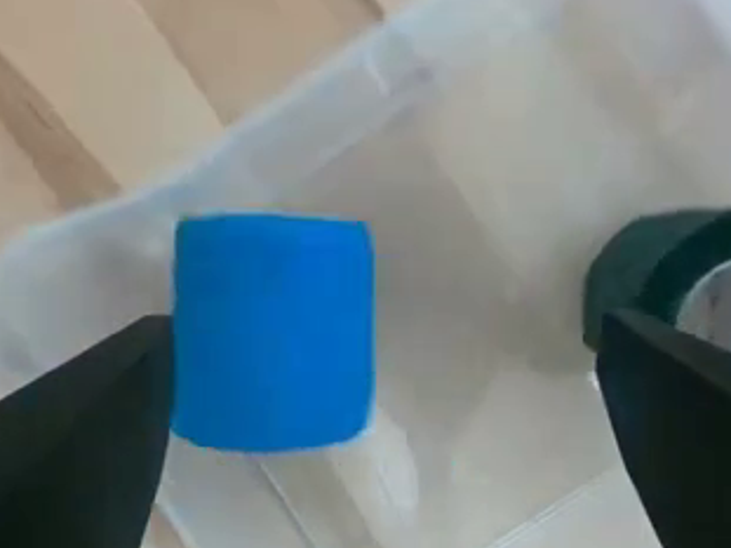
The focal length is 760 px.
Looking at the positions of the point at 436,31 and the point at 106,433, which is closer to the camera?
the point at 106,433

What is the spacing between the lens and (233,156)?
0.723 ft

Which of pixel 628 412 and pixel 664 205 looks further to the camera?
pixel 664 205

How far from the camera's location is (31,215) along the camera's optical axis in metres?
0.224

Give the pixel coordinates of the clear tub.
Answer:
(530, 88)

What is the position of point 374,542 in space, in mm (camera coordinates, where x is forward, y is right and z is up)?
(225, 2, -77)

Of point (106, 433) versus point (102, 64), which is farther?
point (102, 64)

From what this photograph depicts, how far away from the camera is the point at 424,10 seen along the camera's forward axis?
21.5 cm

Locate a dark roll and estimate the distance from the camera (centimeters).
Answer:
(725, 297), 16.6 centimeters

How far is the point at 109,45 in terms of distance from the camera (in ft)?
0.721

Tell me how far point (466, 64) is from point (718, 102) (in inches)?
2.76

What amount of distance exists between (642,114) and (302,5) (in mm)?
101

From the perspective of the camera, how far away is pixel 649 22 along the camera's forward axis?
0.695ft

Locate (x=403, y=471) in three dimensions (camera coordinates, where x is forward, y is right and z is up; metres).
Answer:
(0.223, 0.010, -0.056)

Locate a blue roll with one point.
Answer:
[271,330]

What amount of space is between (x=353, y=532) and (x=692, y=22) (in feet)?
0.567

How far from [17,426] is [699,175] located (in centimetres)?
19.5

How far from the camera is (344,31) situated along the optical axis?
0.711ft

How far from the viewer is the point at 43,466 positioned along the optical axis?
6.6 centimetres

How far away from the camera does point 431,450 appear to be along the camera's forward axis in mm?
222
